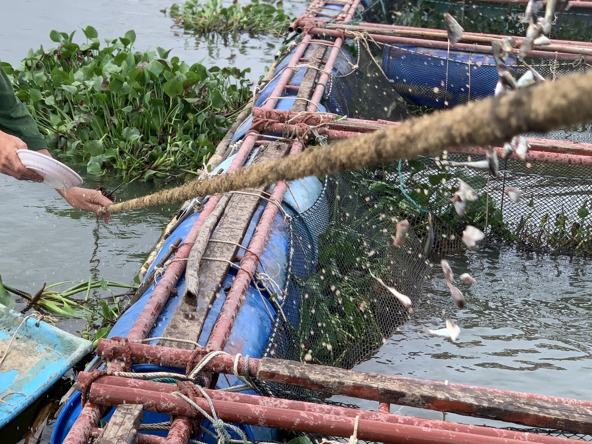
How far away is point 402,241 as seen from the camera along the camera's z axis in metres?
4.23

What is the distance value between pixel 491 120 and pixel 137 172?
4743mm

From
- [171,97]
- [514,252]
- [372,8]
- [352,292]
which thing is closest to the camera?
[352,292]

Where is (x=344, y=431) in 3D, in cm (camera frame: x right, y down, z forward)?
(11, 48, 210)

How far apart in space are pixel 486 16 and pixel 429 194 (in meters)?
3.97

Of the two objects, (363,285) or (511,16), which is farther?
(511,16)

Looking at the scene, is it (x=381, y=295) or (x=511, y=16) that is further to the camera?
(x=511, y=16)

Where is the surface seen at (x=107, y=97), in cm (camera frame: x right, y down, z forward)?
(-127, -84, 593)

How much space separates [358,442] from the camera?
2.22 metres

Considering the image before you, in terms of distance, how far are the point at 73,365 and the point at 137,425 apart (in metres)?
1.46

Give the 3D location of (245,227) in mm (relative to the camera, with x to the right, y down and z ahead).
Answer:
(-178, 19, 3173)

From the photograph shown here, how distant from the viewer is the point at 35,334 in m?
3.63

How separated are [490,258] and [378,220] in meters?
0.90

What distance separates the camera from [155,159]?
229 inches

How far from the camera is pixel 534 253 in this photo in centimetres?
492

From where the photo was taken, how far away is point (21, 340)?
3624mm

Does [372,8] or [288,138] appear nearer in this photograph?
[288,138]

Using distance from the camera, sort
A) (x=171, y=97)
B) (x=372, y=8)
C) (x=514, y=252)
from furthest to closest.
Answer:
(x=372, y=8) → (x=171, y=97) → (x=514, y=252)

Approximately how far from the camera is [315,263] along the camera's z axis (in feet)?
11.8

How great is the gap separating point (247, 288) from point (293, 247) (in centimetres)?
50

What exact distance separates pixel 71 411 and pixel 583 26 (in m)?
6.70

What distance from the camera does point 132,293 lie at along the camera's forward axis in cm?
378

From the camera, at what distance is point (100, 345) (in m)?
2.31
